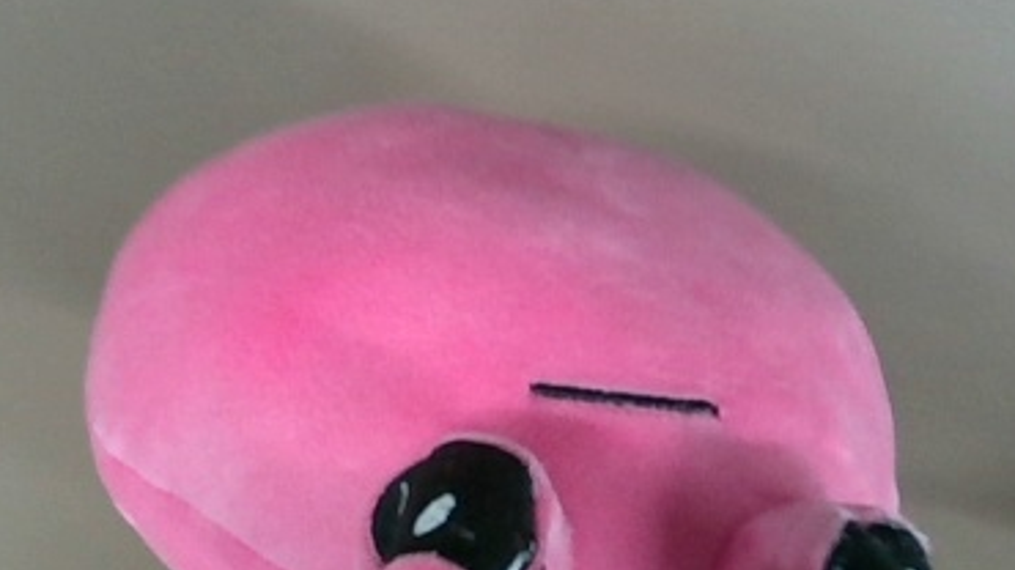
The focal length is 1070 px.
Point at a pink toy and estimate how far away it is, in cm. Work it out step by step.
Location: (423, 357)
Edges: (130, 520), (893, 457)
Apparent size = √((893 - 130)² + (520 - 457)²) = 766 px
Real size ≈ 14.1 cm
Distance = focal length × real size / apparent size = 1070 × 14.1 / 766 = 19.7 cm
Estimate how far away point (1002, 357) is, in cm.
49.7
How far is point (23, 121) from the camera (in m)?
0.44
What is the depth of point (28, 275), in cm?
46.6
